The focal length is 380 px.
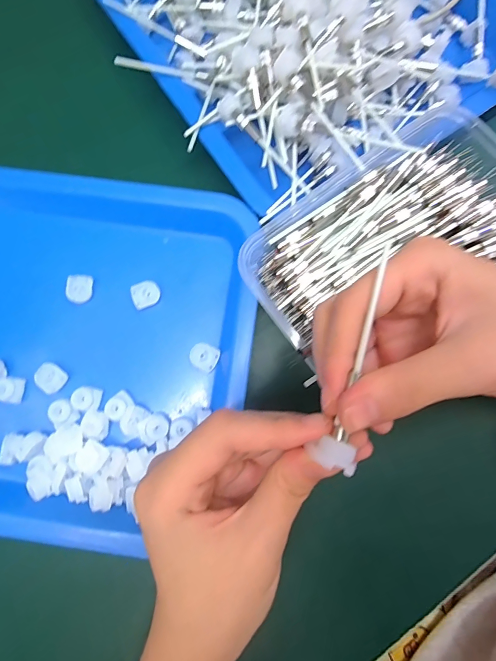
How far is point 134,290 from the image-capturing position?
0.260 metres

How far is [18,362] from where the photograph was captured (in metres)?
0.263

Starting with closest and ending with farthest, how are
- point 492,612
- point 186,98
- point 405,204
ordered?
point 405,204 → point 186,98 → point 492,612

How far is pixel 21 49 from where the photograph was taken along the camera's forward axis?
14.47 inches

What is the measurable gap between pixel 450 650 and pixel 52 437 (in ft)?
1.254

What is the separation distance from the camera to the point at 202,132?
25.4 cm

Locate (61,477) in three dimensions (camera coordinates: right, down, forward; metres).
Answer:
(-0.114, 0.090, 0.237)

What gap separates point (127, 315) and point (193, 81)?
176 mm

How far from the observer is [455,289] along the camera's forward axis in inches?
5.86

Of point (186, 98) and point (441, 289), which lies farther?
point (186, 98)

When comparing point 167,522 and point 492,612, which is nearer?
point 167,522

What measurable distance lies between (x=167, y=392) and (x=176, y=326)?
4.9cm

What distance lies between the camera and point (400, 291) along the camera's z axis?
153 mm

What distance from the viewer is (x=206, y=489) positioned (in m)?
0.156

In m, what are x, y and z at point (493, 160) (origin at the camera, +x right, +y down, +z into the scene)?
(0.146, -0.102, 0.223)

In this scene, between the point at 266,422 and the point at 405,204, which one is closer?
the point at 266,422

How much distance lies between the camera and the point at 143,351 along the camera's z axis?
273mm

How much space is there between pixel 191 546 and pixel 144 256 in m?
0.195

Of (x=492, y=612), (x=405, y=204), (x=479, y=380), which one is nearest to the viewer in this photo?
(x=479, y=380)

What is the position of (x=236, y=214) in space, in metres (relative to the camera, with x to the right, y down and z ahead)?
(-0.008, -0.077, 0.249)

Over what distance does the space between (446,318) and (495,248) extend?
0.094 meters

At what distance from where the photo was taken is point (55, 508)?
0.231 m

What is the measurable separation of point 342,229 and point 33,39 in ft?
1.281
